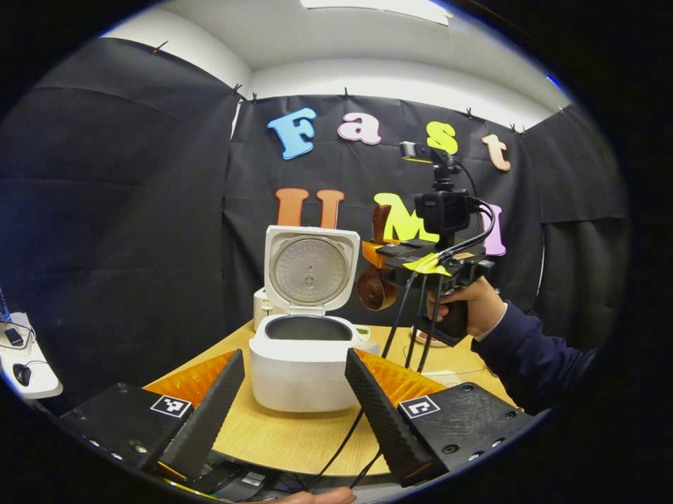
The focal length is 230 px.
**Question:** If I'm looking through this camera, how far away is the cooker at column 301, row 361, in meters?
**Answer:** 0.28 metres

**Question:** The cooker at column 301, row 361 from the surface at column 183, row 274, distance, in meters?
**Answer:** 0.72 metres

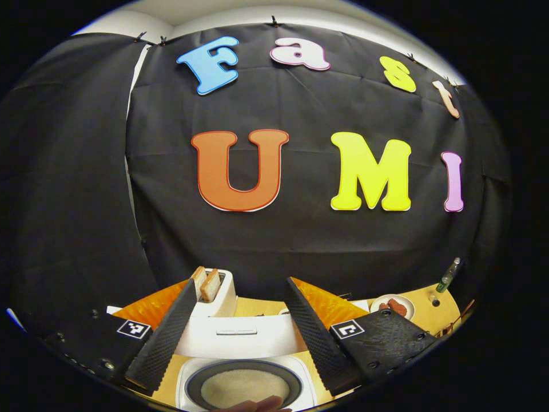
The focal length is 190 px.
**Question:** If I'm looking through this camera, how far away is the white toaster at column 219, row 298, in meters?
**Answer:** 0.37 metres

**Question:** The white toaster at column 219, row 298 from the surface at column 183, row 253, distance, in meters?
**Answer:** 0.32 metres

